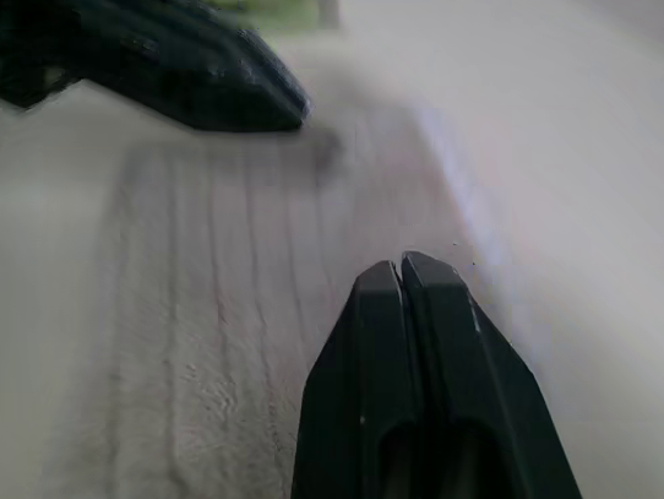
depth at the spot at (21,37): 12.8 centimeters
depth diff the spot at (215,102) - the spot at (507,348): 7.3 centimeters
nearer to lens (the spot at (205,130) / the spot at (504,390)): the spot at (504,390)
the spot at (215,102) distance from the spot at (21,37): 5.1 centimeters
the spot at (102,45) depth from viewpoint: 13.0 centimeters
